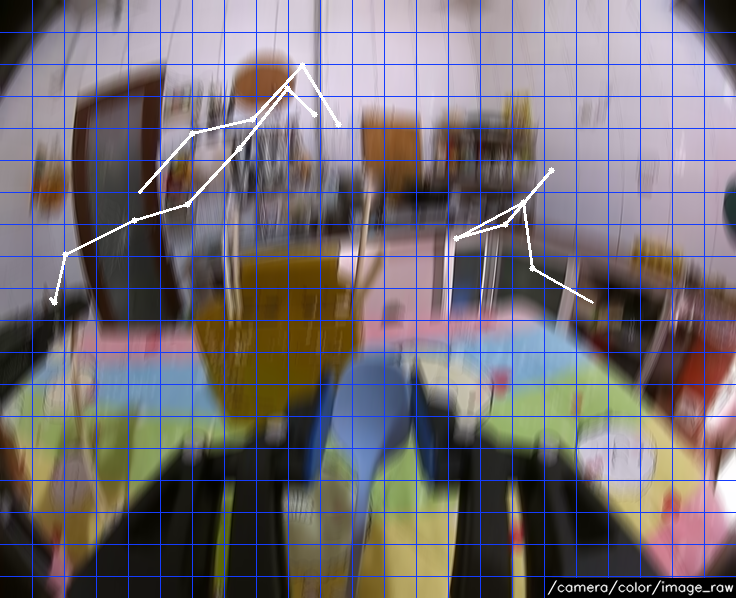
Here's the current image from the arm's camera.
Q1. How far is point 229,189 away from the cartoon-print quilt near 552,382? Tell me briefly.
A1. Somewhere around 1.566 meters.

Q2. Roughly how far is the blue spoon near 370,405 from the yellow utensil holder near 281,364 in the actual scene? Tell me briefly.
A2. Approximately 0.147 meters.

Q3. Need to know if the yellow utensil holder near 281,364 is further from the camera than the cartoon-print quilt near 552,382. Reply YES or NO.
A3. NO.

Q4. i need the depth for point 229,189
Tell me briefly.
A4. 1.298 meters or so.

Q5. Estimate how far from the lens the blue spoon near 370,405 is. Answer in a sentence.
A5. Its depth is about 0.101 meters.

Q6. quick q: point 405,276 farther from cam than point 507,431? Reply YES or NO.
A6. YES.

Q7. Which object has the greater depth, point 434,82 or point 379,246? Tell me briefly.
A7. point 434,82

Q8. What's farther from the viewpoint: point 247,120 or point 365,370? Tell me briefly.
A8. Point 247,120.

